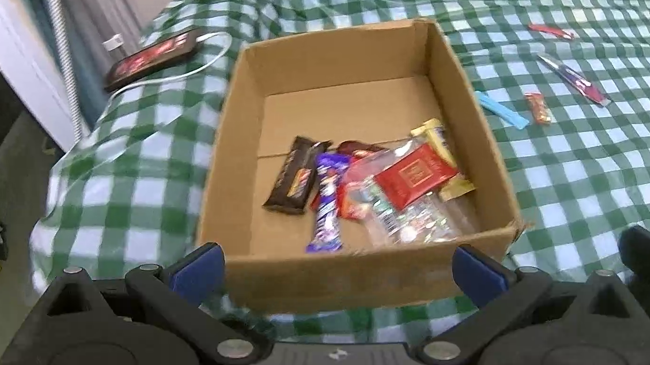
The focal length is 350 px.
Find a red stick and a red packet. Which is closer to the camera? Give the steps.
Red stick: at (551, 30), depth ≈ 59.6 cm
Red packet: at (416, 174), depth ≈ 38.1 cm
Comparison: 38.1 < 59.6
Closer to the camera: red packet
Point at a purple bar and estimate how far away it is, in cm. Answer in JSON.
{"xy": [328, 210], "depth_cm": 37.2}
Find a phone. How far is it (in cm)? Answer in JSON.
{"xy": [154, 59], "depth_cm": 43.1}
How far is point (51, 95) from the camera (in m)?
0.787
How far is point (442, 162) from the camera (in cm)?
38.5
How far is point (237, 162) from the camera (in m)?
0.404
